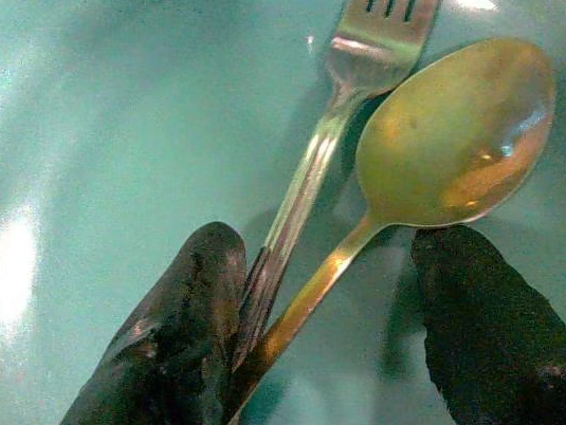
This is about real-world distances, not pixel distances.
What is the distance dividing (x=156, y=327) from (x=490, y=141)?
3.13 inches

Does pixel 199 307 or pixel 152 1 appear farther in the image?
pixel 152 1

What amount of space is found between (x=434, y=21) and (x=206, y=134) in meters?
0.07

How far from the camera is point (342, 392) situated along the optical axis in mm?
97

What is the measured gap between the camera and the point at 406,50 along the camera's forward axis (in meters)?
0.11

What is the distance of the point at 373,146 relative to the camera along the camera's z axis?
3.94 inches

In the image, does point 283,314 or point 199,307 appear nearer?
point 199,307

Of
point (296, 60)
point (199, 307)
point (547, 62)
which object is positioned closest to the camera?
point (199, 307)

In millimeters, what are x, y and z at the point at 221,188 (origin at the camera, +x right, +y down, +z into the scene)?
(-16, -6, 113)

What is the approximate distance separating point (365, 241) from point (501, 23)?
0.213ft

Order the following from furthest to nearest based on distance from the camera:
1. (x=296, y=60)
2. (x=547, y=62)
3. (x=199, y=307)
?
(x=296, y=60), (x=547, y=62), (x=199, y=307)

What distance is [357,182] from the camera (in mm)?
108

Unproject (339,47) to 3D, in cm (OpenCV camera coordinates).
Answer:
(1.5, -4.3, 11.1)

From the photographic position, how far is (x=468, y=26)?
10.6 centimetres

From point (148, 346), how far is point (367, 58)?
86mm

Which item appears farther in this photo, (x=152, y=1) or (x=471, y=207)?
(x=152, y=1)

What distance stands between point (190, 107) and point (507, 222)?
0.09 meters

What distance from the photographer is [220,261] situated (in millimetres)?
83

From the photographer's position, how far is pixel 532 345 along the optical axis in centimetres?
6.0

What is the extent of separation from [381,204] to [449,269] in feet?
0.08

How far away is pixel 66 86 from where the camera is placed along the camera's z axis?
0.386ft

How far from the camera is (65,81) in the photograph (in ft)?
0.39

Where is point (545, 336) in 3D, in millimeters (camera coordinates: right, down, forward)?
(38, 18, 60)
